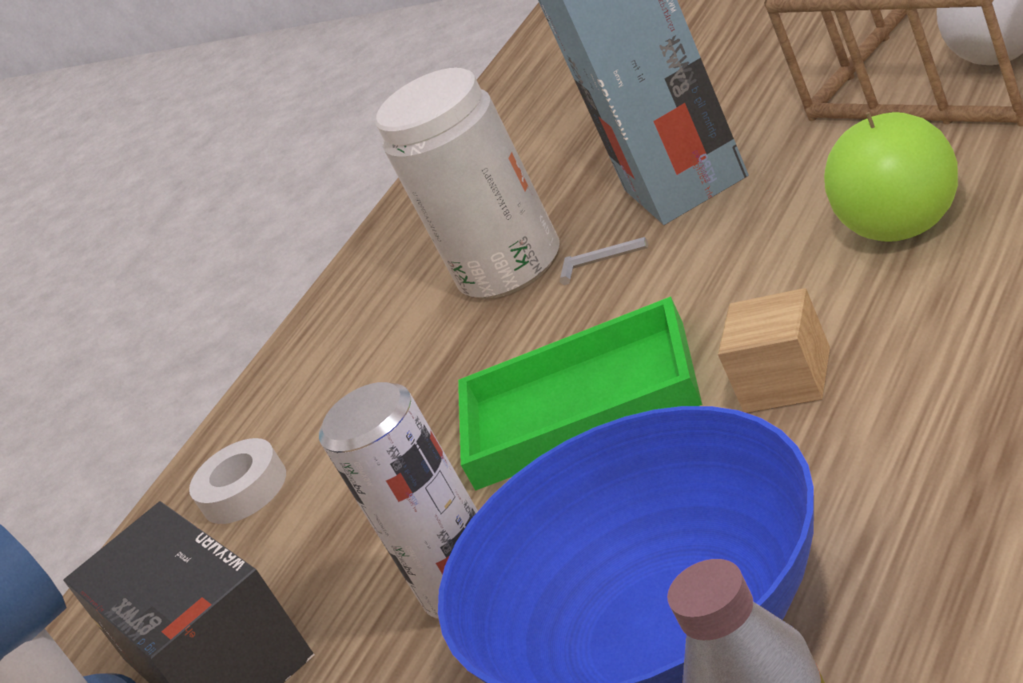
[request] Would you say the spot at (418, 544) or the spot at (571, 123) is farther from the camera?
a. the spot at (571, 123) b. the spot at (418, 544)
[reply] a
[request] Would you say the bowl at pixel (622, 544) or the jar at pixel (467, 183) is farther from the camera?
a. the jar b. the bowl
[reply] a
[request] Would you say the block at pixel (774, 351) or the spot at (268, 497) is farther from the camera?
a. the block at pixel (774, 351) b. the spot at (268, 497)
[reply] b
